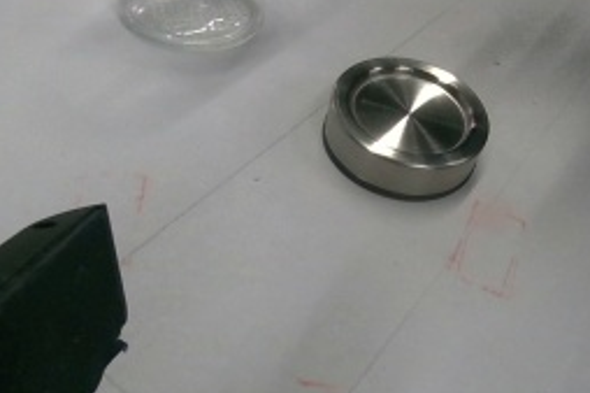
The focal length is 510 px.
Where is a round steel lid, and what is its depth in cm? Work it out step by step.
Location: (405, 131)
Edge pixels: (330, 103), (477, 152)
Apparent size = sqrt((477 - 330)**2 + (152 - 103)**2) = 155 px
Real size ~ 6.6 cm
Depth = focal length * real size / apparent size = 510 * 6.6 / 155 = 21.7 cm
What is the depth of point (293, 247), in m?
0.20
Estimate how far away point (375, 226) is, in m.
0.21
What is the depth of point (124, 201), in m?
0.19
